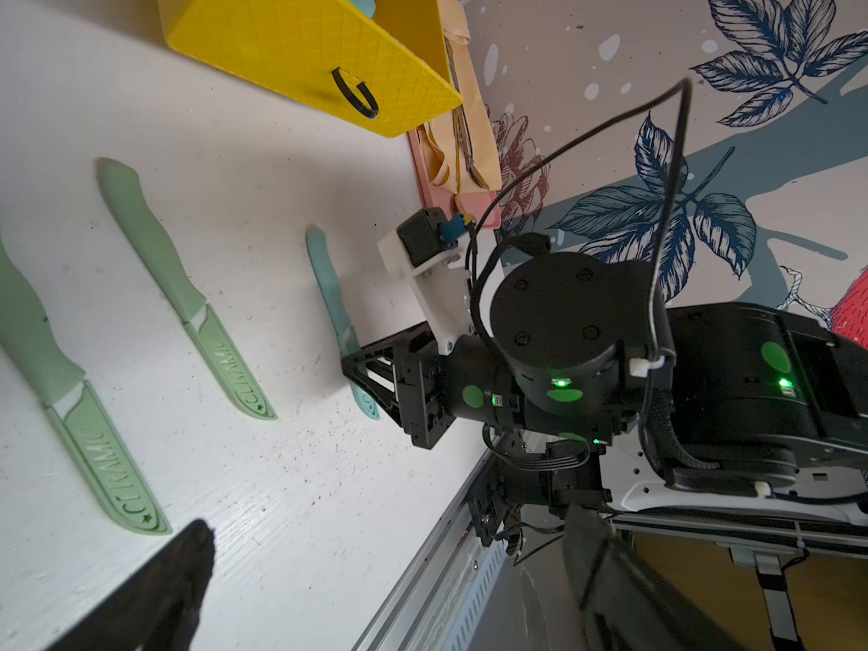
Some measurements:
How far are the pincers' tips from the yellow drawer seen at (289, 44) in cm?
About 20.5cm straight-line.
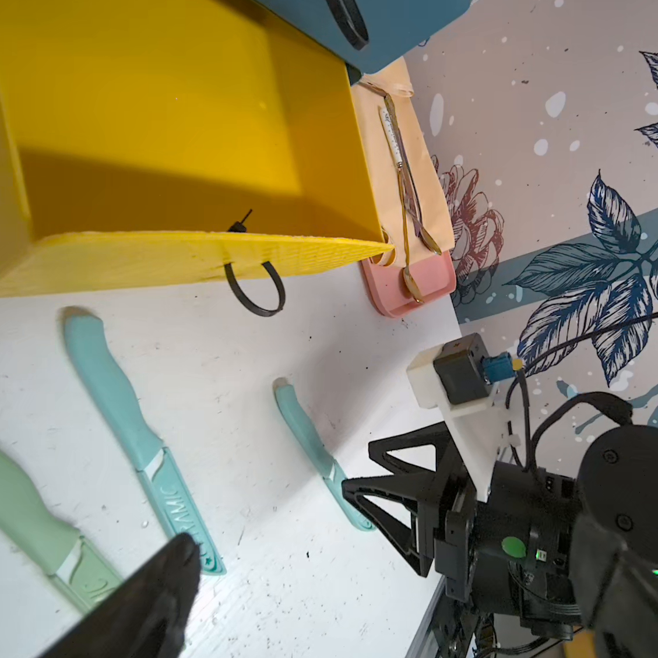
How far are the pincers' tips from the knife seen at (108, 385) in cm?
About 20.0cm straight-line.
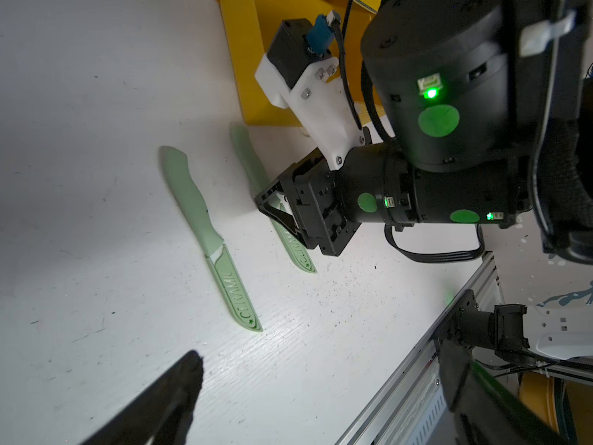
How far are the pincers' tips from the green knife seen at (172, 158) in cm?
About 19.9cm straight-line.
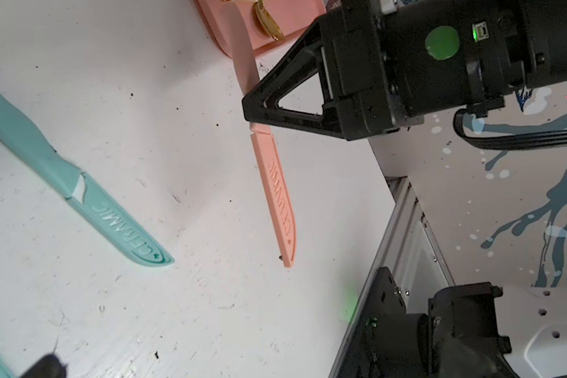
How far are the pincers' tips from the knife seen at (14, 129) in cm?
About 19.6cm straight-line.
